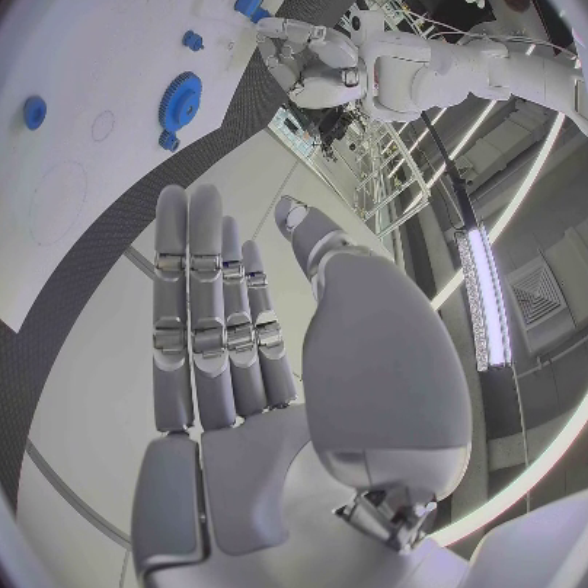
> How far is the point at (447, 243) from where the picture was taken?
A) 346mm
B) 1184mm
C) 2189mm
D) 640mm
C)
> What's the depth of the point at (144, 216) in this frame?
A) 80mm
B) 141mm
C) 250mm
C)
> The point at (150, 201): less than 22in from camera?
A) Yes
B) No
A)
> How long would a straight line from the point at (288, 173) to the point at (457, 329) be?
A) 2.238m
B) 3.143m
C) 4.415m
A)
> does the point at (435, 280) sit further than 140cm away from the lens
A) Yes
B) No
A)
